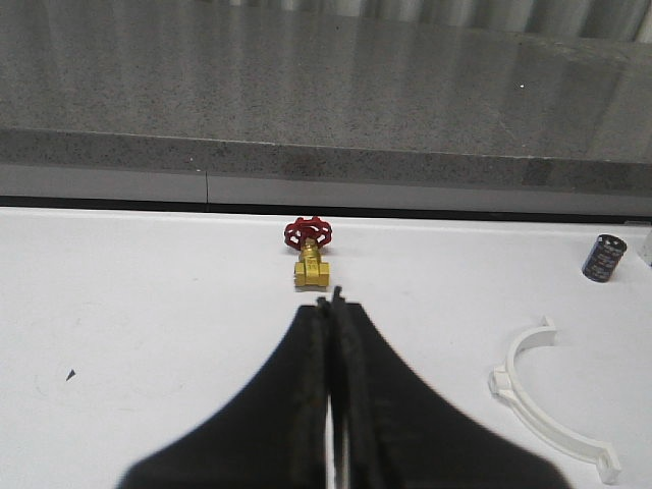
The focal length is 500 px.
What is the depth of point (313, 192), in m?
0.600
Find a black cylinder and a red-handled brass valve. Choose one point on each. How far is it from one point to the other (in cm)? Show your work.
Black cylinder: pixel (609, 249), depth ≈ 53.4 cm
Red-handled brass valve: pixel (307, 234), depth ≈ 53.2 cm
Difference in the image plane ≈ 32.1 cm
Depth difference = 53.4 − 53.2 = 0.2 cm
Distance = √(difference in the image plane² + depth difference²) = √(32.1² + 0.2²) = 32.1 cm
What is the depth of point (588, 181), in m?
0.615
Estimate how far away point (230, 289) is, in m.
0.492
